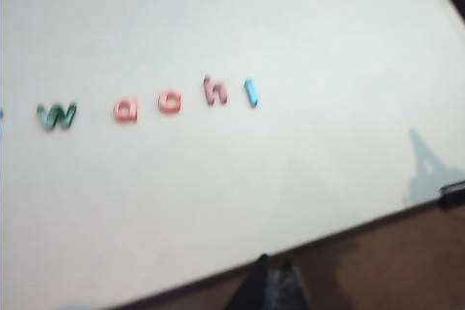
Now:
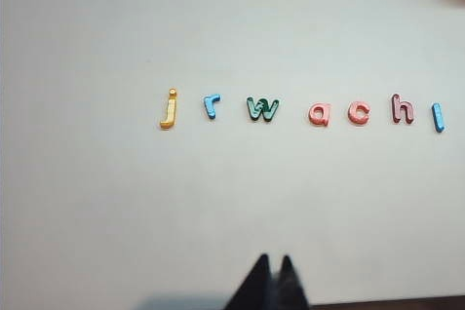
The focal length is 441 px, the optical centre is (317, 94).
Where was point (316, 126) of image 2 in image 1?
[123, 123]
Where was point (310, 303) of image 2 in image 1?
[139, 302]
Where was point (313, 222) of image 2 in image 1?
[132, 222]
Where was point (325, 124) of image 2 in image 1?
[133, 119]
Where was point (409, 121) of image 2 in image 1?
[224, 101]
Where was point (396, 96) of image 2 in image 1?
[207, 79]
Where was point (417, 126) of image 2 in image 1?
[232, 105]
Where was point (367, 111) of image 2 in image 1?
[178, 99]
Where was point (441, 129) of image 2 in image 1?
[255, 103]
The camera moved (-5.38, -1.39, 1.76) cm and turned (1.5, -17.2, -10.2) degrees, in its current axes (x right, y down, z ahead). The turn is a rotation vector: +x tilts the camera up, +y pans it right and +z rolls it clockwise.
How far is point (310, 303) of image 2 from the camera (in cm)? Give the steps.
Same point in image 1: (139, 302)
Lens distortion: small
Corrected for the turn = (139, 302) rotated by (-1.5, 17.2, 10.2) degrees = (247, 278)
Shift in x = 247 − 310 = -63 px
Pixels from centre = 247 − 317 = -70 px
Depth = (focal length × move right − pixels from centre × move ahead) / shift = (441 × (-5.38) − (-70) × 1.76) / (-63) = (-2372.58 − (-123.2)) / (-63) = -2249.38 / (-63) = 35.7 cm
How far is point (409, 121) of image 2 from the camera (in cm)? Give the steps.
Same point in image 1: (224, 101)
Lens distortion: small
Corrected for the turn = (224, 101) rotated by (-1.5, 17.2, 10.2) degrees = (356, 108)
Shift in x = 356 − 409 = -53 px
Pixels from centre = 356 − 317 = 39 px
Depth = (focal length × move right − pixels from centre × move ahead) / shift = (441 × (-5.38) − 39 × 1.76) / (-53) = (-2372.58 − 68.64) / (-53) = -2441.22 / (-53) = 46.1 cm
